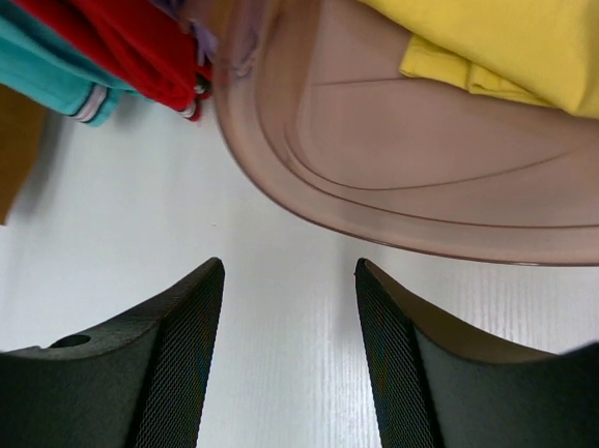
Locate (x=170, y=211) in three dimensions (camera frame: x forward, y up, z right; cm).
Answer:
(34.4, 1.1, -11.0)

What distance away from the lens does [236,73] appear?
9.23 inches

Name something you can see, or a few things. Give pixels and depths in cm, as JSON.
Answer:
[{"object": "pinkish tub", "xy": [372, 162], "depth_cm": 29.5}]

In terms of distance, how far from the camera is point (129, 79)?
0.243 metres

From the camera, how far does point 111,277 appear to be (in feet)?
1.146

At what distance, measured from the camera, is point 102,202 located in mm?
365

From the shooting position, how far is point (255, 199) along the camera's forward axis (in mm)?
324

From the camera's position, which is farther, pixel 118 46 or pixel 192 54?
pixel 192 54

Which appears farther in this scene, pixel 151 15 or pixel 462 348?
pixel 151 15

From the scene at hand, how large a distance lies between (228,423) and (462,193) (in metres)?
0.235

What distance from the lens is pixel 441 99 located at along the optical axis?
11.36 inches

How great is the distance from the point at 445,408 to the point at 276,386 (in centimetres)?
25.0

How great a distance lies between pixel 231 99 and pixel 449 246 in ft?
0.567

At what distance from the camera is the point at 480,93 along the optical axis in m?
0.275

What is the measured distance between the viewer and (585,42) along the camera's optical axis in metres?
0.244

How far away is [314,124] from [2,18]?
7.87 inches

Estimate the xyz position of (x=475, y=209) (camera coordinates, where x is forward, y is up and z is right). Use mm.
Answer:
(270, 10, 117)

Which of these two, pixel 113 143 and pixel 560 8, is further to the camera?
pixel 113 143
